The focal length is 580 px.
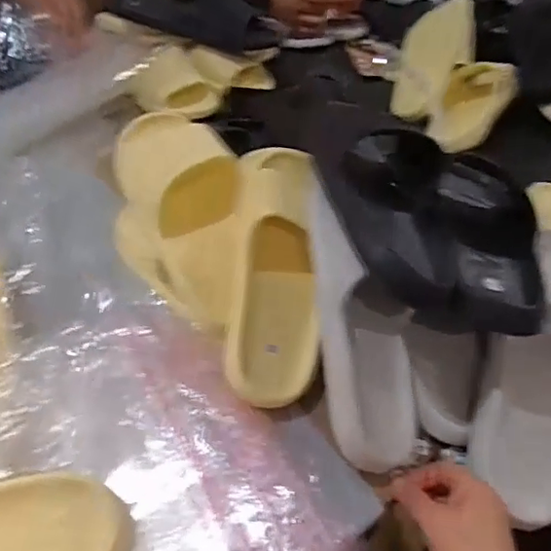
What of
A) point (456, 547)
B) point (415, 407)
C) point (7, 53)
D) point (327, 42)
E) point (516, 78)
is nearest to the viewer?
point (456, 547)

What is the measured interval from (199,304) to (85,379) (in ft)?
0.372

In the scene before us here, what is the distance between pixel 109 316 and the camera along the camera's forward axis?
47.3 centimetres

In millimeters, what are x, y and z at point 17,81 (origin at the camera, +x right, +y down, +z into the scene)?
(-361, -271, 803)

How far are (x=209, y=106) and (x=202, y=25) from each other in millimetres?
149

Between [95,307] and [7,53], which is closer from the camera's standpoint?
[95,307]

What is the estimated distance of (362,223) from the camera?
0.428 metres

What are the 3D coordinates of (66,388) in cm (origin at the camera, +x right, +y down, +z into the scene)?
(-16.4, 8.9, 45.2)

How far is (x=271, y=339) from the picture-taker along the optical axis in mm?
490

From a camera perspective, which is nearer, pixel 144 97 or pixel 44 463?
pixel 44 463

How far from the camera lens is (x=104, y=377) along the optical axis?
1.528 ft

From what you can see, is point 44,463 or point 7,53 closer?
point 44,463

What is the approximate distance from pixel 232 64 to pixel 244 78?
0.035 metres

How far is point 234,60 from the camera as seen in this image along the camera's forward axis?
0.928 m

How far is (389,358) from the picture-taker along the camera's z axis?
0.485 metres

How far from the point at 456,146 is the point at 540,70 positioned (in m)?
0.204

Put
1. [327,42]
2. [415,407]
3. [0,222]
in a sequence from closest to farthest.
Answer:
[415,407] < [0,222] < [327,42]

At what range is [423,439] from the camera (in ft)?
1.574

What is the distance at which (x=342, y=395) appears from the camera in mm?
438

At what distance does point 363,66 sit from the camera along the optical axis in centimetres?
104.4

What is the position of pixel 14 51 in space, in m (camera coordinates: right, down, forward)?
(-0.371, -0.319, 0.817)

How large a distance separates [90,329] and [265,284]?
0.148m

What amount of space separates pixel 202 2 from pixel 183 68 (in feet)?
0.382
